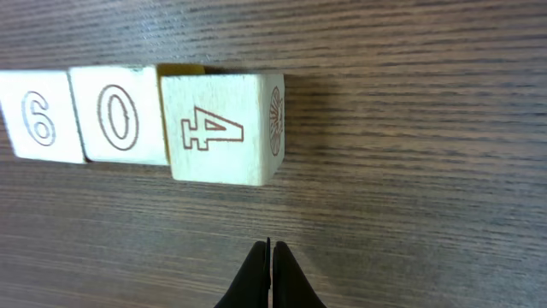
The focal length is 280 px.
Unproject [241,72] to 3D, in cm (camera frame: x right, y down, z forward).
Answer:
(-1.1, -2.9, 9.9)

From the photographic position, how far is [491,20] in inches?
3.11

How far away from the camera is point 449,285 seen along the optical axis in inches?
4.09

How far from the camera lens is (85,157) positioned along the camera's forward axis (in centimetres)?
9.0

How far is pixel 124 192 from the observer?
12.9 cm

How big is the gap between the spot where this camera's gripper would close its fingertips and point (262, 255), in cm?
1.6

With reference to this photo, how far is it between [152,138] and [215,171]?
0.84 inches

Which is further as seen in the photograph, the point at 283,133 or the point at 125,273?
the point at 125,273

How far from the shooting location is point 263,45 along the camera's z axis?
95 millimetres

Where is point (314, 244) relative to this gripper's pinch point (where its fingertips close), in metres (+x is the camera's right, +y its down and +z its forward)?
(0.018, 0.002, 0.018)

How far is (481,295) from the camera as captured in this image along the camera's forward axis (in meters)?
0.102

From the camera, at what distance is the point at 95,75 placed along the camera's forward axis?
0.262ft

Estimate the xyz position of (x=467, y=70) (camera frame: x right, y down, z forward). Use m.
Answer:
(0.060, -0.025, 0.084)

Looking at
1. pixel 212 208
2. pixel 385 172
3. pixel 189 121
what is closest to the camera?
pixel 189 121

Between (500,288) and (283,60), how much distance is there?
0.113m

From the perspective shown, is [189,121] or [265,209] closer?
[189,121]

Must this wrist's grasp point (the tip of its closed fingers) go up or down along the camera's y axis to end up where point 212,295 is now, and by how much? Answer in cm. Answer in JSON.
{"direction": "down", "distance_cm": 3.4}

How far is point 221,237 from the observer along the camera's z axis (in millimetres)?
123

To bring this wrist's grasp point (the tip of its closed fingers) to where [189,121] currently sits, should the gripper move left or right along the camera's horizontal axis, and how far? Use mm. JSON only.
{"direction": "left", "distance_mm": 22}

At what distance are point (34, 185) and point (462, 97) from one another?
0.633 ft

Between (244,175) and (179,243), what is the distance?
0.072 metres

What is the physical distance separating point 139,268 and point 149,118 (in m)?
0.097

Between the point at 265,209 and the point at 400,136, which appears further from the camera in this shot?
the point at 265,209

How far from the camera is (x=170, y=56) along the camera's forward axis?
104 millimetres

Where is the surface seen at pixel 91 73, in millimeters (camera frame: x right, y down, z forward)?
(-52, -23, 80)

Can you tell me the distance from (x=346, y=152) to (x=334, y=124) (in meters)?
0.011

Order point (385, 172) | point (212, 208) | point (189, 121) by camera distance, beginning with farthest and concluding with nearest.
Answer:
point (212, 208), point (385, 172), point (189, 121)
